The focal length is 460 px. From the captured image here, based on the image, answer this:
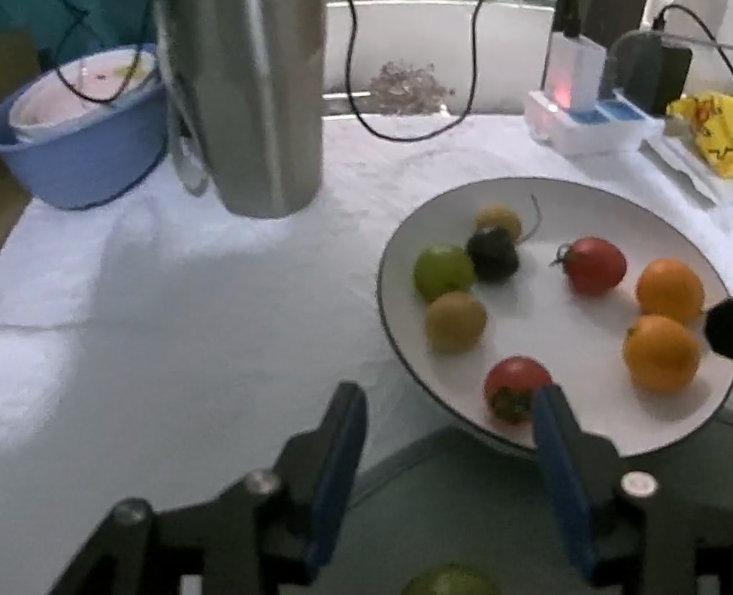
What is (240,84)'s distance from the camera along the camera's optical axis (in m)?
0.211

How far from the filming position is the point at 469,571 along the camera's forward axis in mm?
127

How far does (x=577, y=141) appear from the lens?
1.013 ft

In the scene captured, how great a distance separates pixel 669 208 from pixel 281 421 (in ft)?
0.950

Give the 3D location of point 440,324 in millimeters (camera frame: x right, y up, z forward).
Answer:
(31, -11, 190)

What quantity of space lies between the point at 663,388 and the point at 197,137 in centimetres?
27.0

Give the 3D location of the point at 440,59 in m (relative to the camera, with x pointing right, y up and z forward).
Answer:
(0.261, 0.934, 1.621)

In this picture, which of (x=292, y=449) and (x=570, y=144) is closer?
(x=292, y=449)

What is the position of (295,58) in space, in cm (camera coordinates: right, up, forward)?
(-4.1, 12.0, 21.1)

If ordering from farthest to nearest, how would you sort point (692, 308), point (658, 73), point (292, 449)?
point (658, 73), point (692, 308), point (292, 449)

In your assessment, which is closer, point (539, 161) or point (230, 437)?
point (230, 437)

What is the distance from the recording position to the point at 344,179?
0.308 meters

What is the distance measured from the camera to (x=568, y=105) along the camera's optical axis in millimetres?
313

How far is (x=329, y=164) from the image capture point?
0.320m

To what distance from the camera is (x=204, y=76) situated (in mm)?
207

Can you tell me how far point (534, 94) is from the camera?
340 mm

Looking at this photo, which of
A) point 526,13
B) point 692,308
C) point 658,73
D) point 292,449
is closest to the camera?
point 292,449

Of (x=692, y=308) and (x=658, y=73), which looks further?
(x=658, y=73)

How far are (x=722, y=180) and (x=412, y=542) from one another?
0.327 metres

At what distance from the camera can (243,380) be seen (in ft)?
0.674

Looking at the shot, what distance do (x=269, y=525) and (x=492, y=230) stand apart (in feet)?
0.594

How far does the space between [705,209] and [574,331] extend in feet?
0.601

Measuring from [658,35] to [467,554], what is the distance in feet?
1.269
